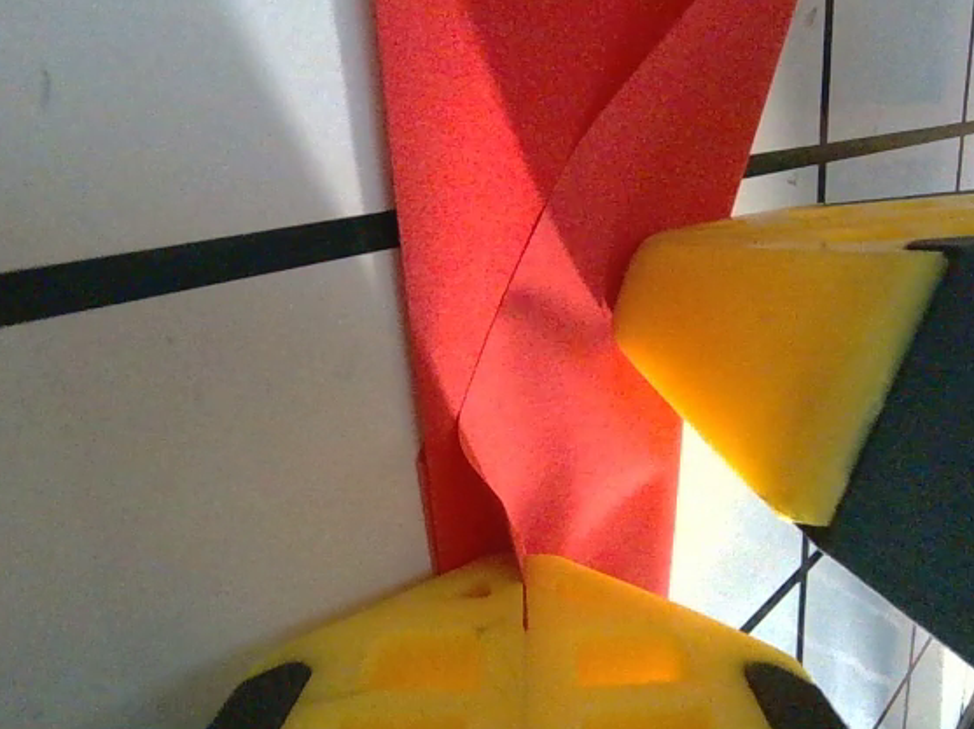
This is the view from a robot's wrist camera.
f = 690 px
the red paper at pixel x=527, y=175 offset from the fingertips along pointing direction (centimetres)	1.6
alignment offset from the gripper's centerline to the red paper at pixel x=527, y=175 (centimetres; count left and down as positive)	(-0.1, -5.2)
